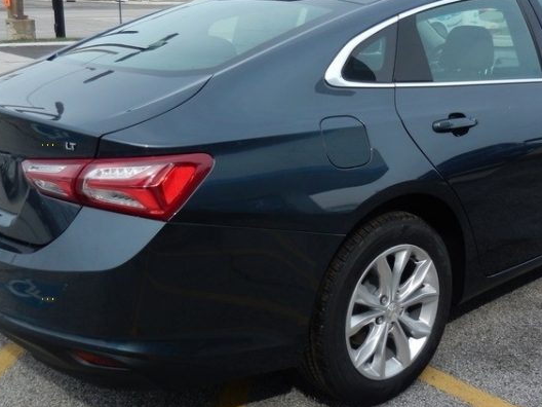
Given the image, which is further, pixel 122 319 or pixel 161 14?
pixel 161 14

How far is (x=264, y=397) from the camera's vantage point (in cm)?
304

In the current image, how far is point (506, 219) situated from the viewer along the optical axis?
128 inches

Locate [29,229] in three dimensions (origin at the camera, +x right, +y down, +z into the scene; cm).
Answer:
(-80, 8, 252)

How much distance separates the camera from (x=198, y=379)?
2490 millimetres

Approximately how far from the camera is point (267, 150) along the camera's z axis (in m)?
2.44

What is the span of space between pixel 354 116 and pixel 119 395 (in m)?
1.49

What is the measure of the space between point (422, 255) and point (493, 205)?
1.54ft

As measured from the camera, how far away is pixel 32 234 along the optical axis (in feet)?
8.21

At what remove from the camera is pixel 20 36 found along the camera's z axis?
64.0ft

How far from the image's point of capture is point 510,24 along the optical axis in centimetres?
349

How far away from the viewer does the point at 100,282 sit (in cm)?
230

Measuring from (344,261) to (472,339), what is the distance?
1.16 metres

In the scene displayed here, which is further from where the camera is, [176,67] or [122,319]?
[176,67]

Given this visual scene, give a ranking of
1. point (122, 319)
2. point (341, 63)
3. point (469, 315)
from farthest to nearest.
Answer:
point (469, 315), point (341, 63), point (122, 319)

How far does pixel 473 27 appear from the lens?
332cm

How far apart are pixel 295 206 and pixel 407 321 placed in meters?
0.83

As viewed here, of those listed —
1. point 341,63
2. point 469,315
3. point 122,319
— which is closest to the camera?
point 122,319

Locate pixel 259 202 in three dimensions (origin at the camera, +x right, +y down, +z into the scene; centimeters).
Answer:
(-4, 0, 240)

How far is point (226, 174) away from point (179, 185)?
16 cm

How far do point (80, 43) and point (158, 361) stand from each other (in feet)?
6.21

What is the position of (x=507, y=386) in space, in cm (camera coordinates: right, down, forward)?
(100, 77, 307)

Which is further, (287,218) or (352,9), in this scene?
(352,9)
